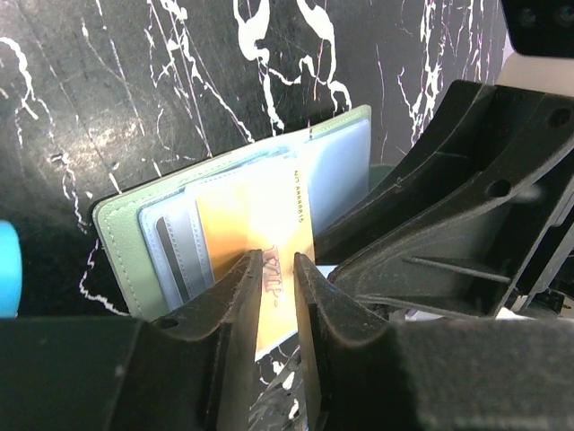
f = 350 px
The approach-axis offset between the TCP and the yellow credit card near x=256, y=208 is 2 centimetres.
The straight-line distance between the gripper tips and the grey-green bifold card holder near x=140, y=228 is 6 centimetres.
